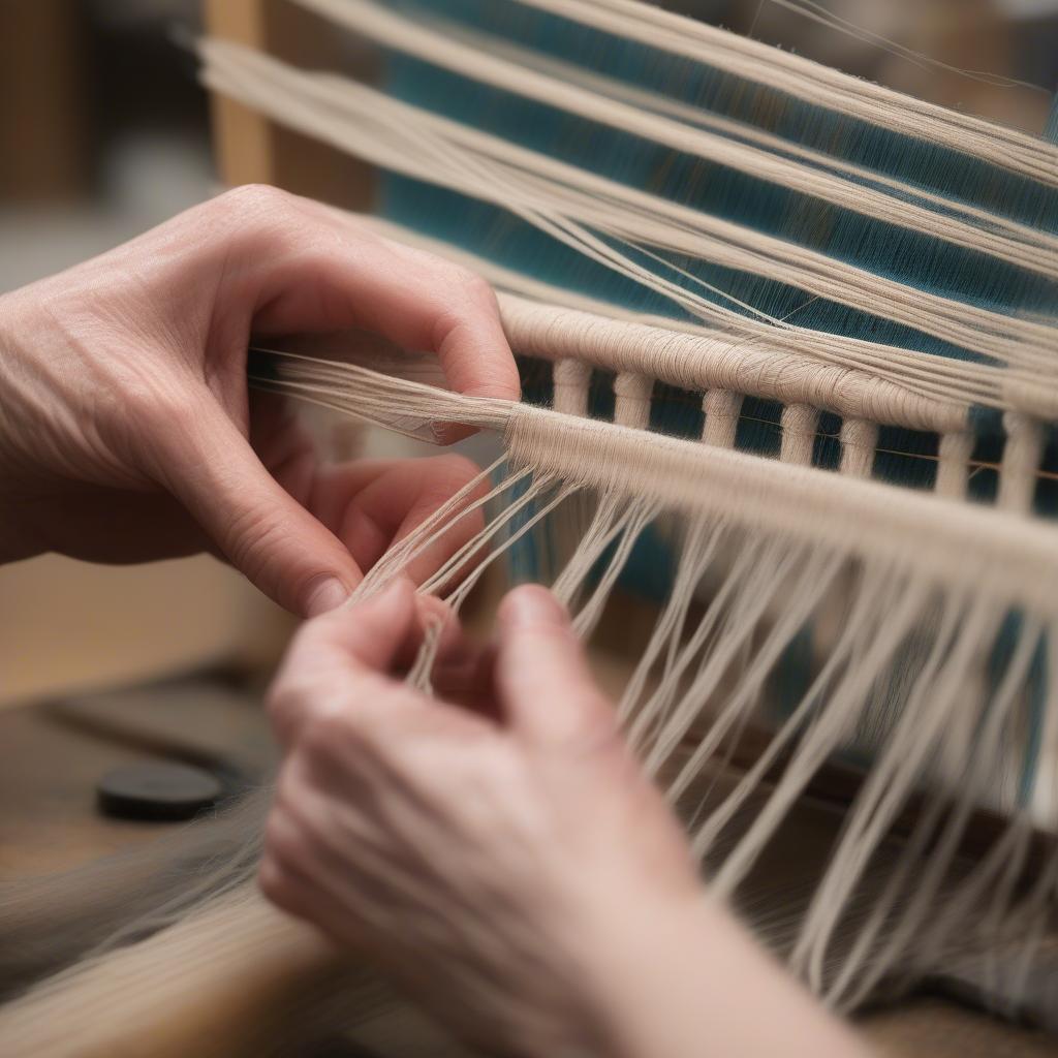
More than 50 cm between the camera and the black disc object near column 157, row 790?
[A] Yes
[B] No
A
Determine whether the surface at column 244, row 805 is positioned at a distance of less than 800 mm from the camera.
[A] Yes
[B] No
A
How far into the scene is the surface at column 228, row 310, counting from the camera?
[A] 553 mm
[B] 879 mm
A
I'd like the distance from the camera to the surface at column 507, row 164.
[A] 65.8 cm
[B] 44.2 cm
A
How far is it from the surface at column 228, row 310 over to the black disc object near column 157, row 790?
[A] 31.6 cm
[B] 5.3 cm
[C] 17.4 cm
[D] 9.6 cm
C
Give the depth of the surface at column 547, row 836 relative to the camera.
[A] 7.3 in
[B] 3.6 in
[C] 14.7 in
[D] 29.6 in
C
